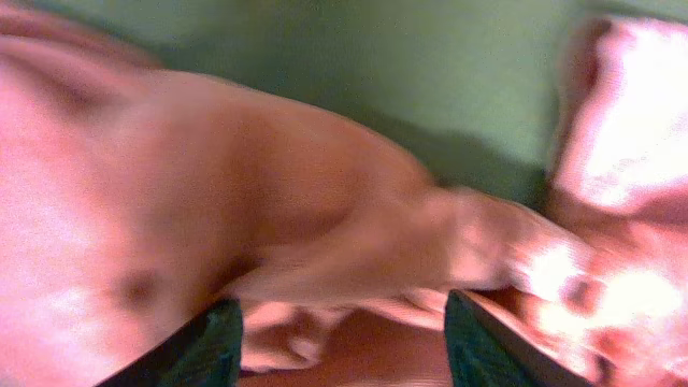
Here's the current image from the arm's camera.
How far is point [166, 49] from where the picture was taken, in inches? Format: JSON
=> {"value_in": 4.5}
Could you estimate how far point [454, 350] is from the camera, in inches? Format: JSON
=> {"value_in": 3.4}
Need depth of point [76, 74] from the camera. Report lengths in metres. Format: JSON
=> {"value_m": 0.115}
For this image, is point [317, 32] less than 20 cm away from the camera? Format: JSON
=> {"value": true}
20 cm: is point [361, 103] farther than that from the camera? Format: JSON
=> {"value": false}
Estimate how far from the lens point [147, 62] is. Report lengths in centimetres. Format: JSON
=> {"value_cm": 11.6}
